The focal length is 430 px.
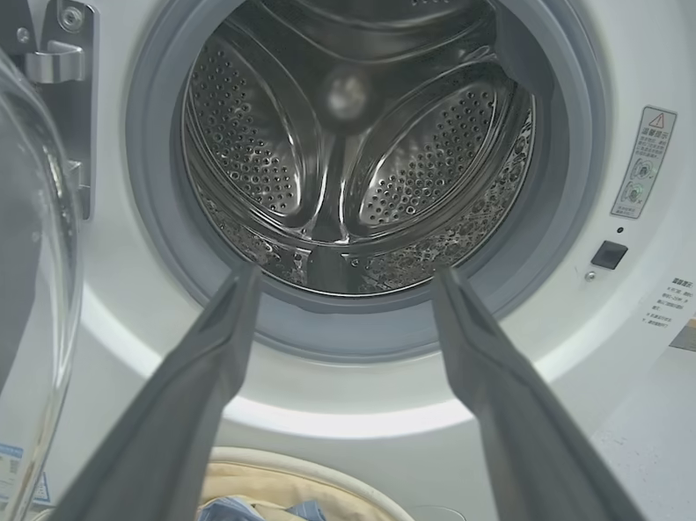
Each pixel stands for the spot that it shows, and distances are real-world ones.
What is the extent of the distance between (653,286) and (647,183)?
88 millimetres

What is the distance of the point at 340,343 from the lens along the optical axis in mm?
393

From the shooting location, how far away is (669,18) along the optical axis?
9.55 inches

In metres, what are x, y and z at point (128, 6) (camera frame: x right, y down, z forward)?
(-0.124, -0.142, 0.232)

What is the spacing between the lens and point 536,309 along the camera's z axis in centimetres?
37.2

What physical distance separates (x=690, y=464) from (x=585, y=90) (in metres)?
0.952

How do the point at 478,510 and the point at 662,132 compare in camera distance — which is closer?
the point at 662,132

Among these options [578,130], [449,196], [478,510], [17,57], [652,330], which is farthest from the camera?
[449,196]

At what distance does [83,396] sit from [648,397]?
1.140 m

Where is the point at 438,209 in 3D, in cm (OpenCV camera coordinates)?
(13.8, -7.7, 66.0)

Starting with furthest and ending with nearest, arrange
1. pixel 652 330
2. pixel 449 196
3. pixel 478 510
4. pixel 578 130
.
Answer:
1. pixel 449 196
2. pixel 478 510
3. pixel 652 330
4. pixel 578 130

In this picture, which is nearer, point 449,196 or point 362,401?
point 362,401

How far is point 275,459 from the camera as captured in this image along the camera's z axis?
42.0 centimetres

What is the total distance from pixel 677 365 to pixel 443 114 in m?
1.050

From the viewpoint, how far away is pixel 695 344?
1230 millimetres

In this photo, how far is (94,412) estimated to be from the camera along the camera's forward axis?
0.392 m

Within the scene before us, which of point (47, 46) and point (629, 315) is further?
point (629, 315)

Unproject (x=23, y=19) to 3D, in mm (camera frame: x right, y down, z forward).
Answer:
(-161, -119, 203)

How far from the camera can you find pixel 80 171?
283 millimetres

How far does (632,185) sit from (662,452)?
0.833 metres

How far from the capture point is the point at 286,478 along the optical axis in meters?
0.418

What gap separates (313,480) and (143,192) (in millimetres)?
305

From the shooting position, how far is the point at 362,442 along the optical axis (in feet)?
1.399
